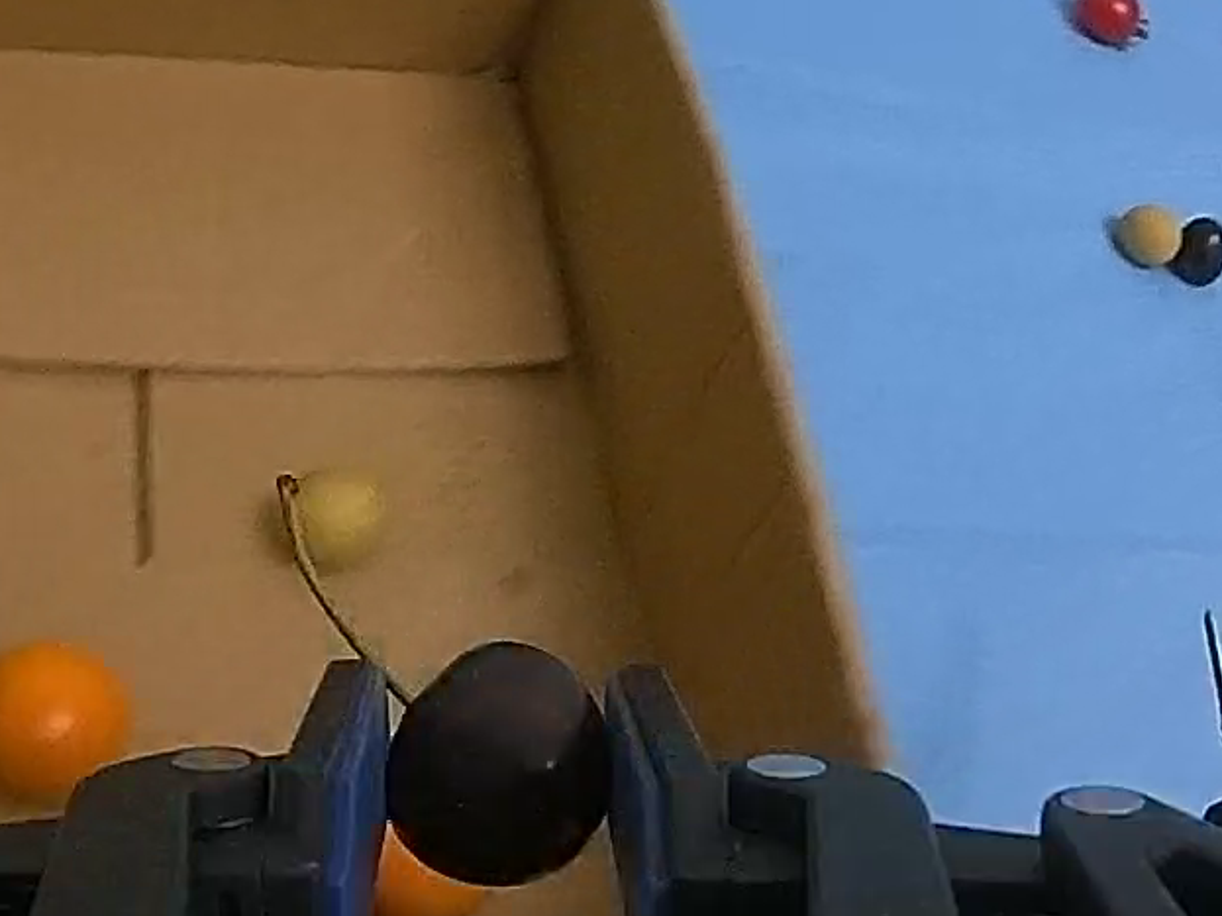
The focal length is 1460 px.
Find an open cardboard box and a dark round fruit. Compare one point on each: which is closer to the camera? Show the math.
Open cardboard box: at (660, 132), depth ≈ 40.0 cm
Dark round fruit: at (495, 791), depth ≈ 13.1 cm
Compare the depths: 13.1 < 40.0
Answer: dark round fruit
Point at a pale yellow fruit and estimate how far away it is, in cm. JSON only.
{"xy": [342, 514], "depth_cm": 37.9}
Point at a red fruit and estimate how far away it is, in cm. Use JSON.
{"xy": [1105, 4], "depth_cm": 64.9}
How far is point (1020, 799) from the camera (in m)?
0.42
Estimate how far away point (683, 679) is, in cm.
36.9
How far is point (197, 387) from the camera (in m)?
0.42
